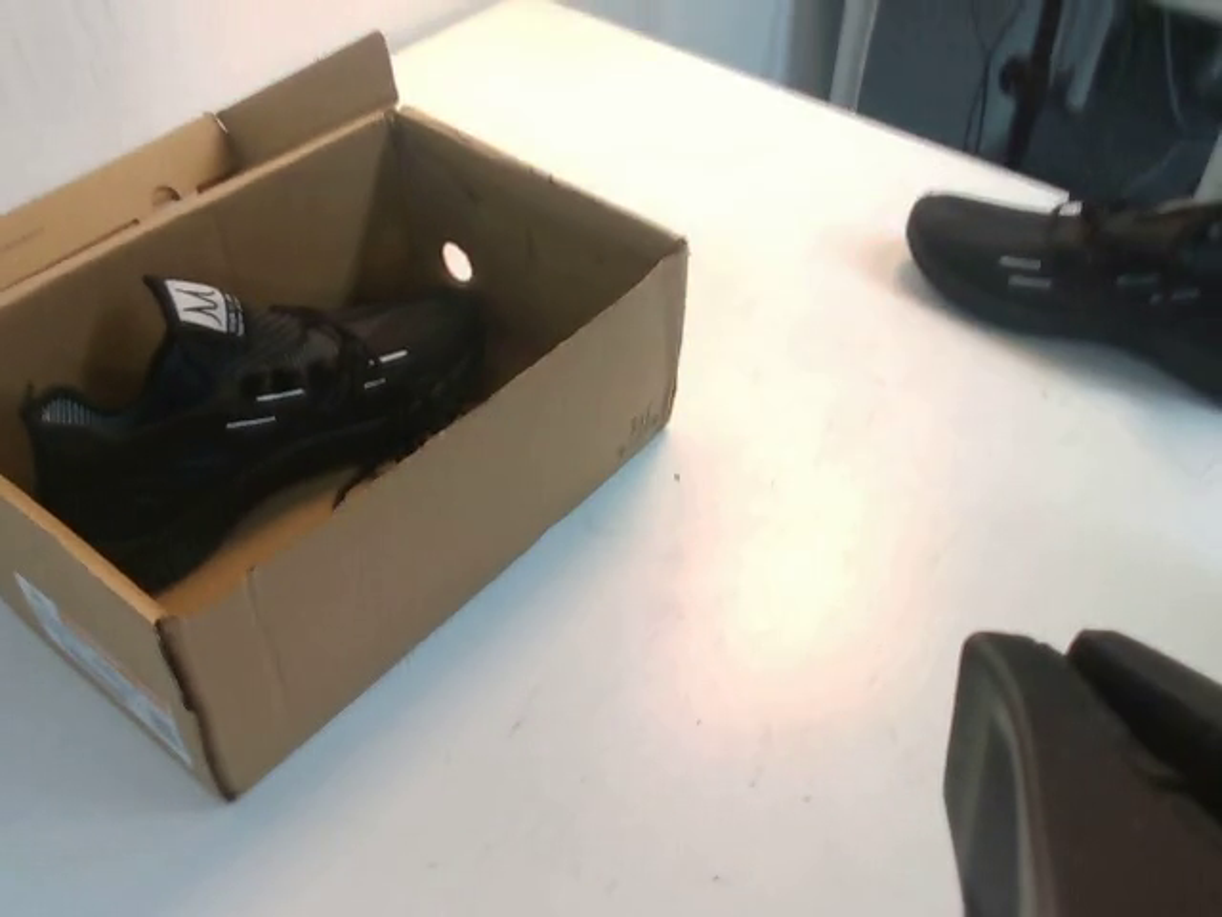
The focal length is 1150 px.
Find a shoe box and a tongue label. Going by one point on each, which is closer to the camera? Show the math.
Shoe box: at (325, 195), depth ≈ 63.4 cm
Tongue label: at (201, 306), depth ≈ 55.4 cm
Compare the depths: 55.4 < 63.4
Closer to the camera: tongue label
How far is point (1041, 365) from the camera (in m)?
0.709
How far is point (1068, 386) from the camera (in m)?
0.696
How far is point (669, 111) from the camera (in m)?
0.909
